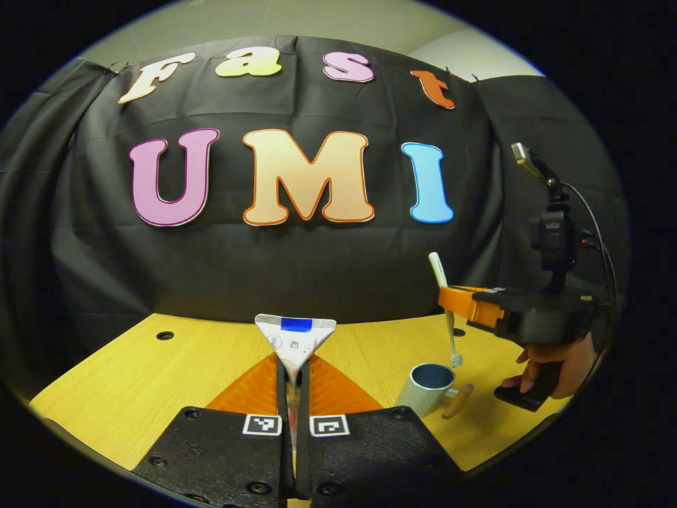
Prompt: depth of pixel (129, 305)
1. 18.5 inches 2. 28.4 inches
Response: 1

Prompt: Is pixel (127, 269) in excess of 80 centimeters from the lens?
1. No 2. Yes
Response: 1

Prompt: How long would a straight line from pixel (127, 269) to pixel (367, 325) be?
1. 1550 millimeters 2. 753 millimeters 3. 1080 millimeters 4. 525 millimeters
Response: 2

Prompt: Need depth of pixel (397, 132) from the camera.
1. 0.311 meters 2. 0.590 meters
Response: 2

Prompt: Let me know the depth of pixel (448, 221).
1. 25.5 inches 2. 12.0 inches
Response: 1

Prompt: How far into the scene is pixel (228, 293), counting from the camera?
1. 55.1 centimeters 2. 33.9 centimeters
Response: 1

